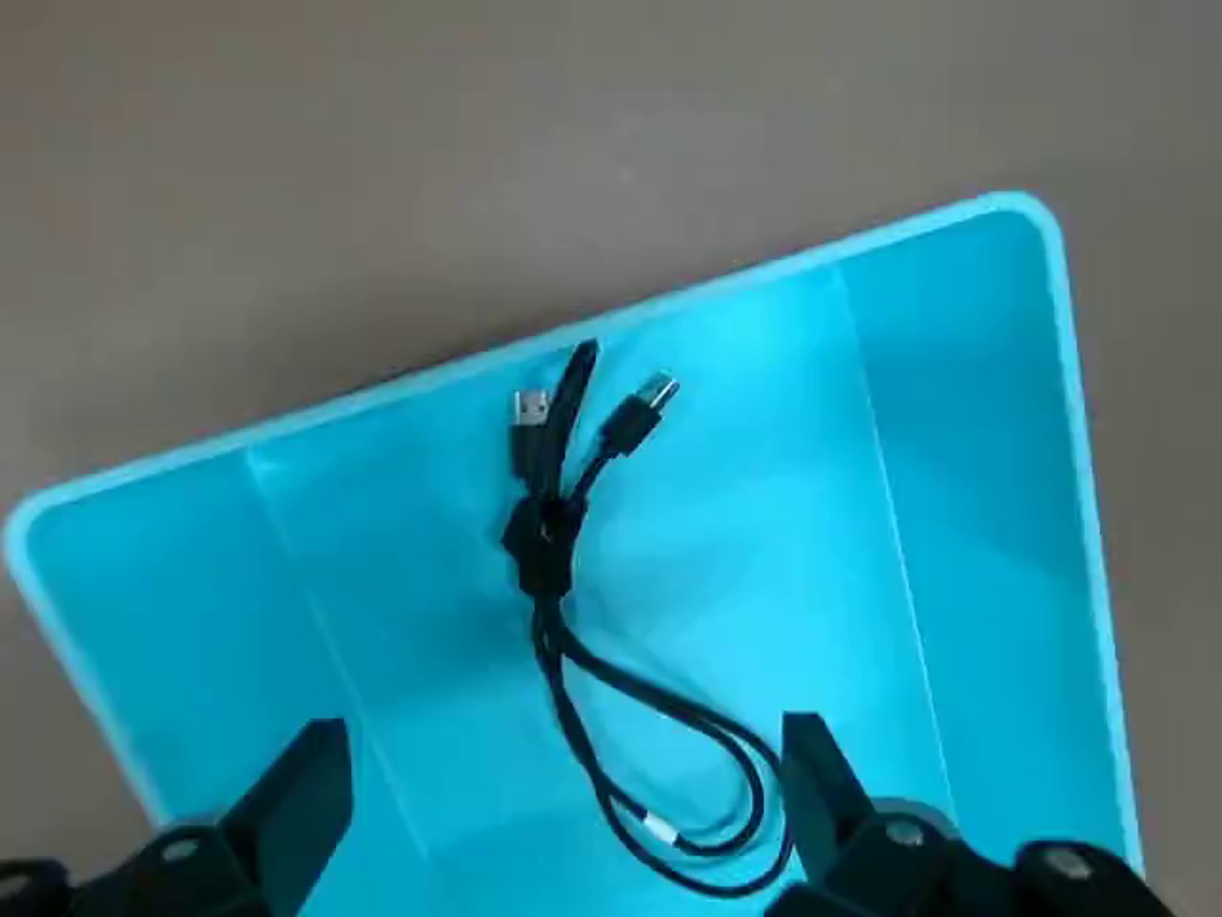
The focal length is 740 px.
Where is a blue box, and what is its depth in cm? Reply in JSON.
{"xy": [850, 533], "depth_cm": 28.6}
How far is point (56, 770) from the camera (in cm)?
27.5
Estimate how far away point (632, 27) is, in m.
0.24
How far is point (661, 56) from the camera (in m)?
0.24
